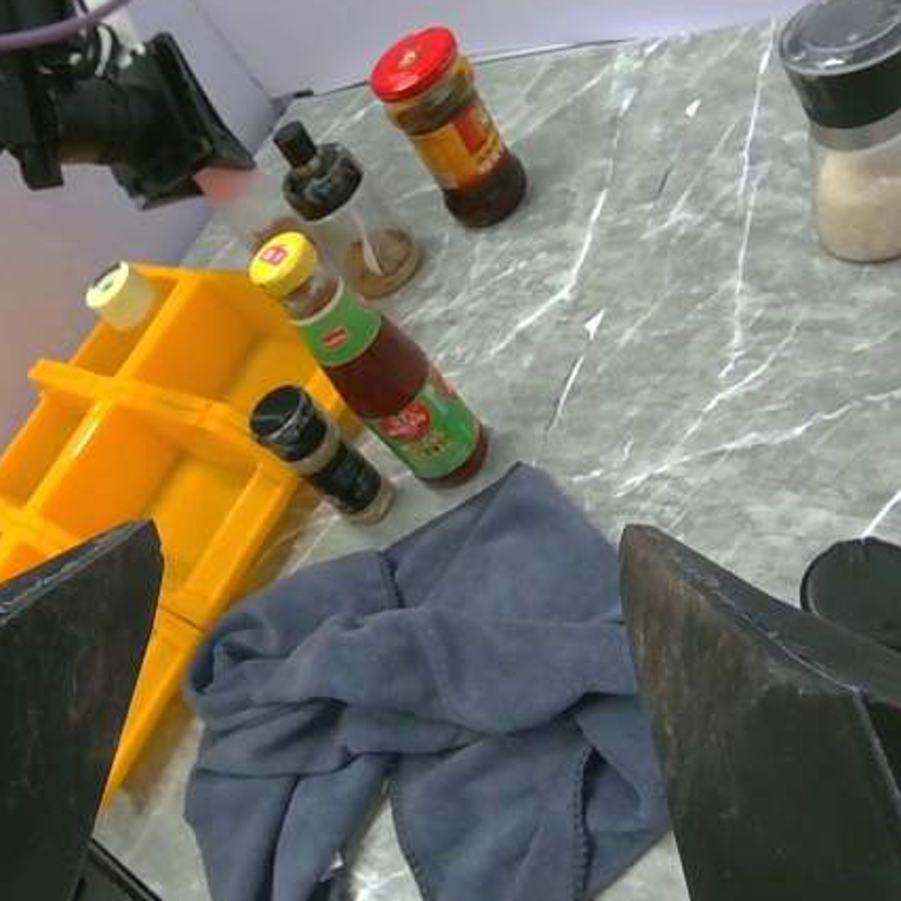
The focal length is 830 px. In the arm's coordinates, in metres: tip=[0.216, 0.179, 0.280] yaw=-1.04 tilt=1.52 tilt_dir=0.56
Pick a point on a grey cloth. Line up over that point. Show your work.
Grey cloth: pixel (451, 664)
Going straight down, the gripper lands at: (743, 832)
Offset right in the picture: about -0.115 m
Offset up in the picture: about 0.084 m
Picture right, in the arm's axes = (cos(yaw), sin(yaw)) = (cos(-1.04), sin(-1.04)) = (0.506, -0.862)
Picture up, in the arm's axes = (-sin(yaw), cos(yaw)) = (0.862, 0.506)
Move = offset right * picture right + offset up * picture up = -0.115 * (0.506, -0.862) + 0.084 * (0.862, 0.506) = (0.014, 0.142) m
Goal = tip + move = (0.216, 0.179) + (0.014, 0.142) = (0.230, 0.321) m
Length of the move = sqrt(0.014^2 + 0.142^2) = 0.143 m
Lined up before the move (within 0.02 m)? 0.143 >= 0.02, so no
